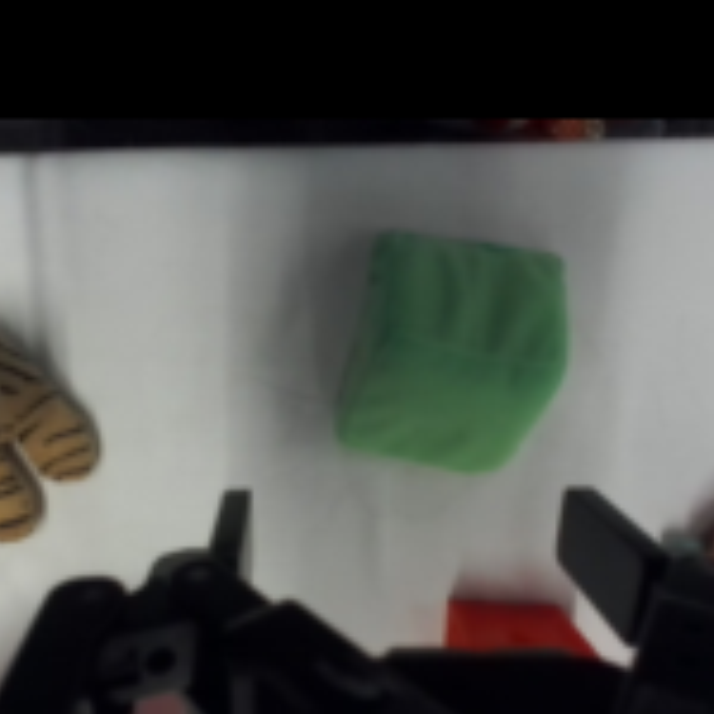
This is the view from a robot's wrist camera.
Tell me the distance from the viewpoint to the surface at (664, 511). 27.8cm
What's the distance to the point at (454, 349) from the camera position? 22.8cm
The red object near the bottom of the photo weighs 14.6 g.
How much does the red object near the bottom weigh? The red object weighs 14.6 g.
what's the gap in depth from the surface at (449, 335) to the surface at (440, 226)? 3.6cm
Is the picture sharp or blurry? Somewhat blurry
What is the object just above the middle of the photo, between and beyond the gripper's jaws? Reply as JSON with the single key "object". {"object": "green cube-shaped block"}
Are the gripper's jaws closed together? No, they are apart.
